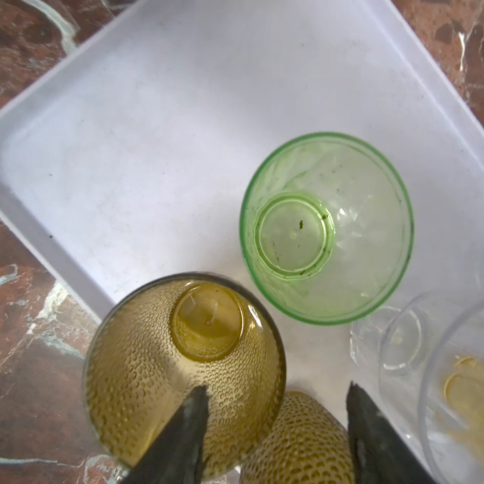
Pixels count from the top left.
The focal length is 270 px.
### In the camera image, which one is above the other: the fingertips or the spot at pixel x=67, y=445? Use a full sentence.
The fingertips appear above the spot at pixel x=67, y=445 in the camera image.

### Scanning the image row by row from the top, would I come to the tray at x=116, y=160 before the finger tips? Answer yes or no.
Yes.

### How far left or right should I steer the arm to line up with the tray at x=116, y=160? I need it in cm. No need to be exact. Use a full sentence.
The sideways correction needed to align the end effector with the tray at x=116, y=160 is 10 cm to the left.

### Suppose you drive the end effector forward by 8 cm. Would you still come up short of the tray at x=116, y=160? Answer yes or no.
yes

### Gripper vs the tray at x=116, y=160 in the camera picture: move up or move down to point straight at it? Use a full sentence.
In this camera frame, the fingers aim at the tray at x=116, y=160 once they move up.

